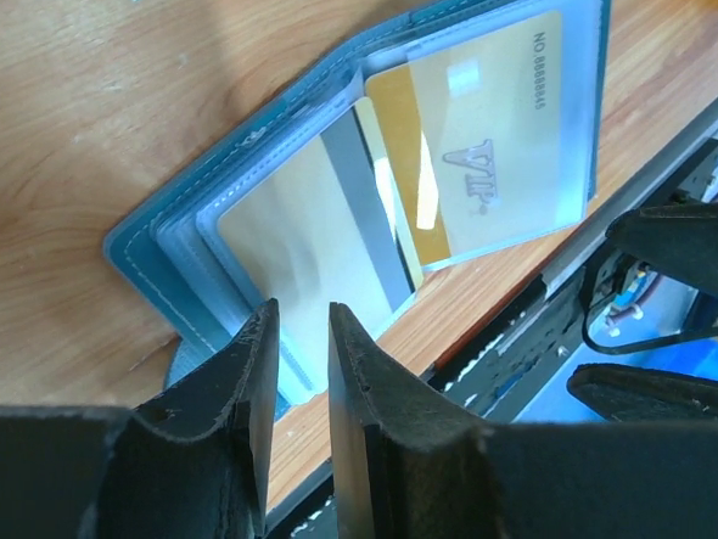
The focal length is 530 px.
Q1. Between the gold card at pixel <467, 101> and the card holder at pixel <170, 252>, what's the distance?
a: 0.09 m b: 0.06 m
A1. a: 0.09 m

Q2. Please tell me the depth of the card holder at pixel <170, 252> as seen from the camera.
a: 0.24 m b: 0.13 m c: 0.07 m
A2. b: 0.13 m

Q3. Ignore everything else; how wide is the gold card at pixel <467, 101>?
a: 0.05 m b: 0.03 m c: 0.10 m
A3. a: 0.05 m

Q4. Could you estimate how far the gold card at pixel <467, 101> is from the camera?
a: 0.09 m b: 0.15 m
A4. b: 0.15 m

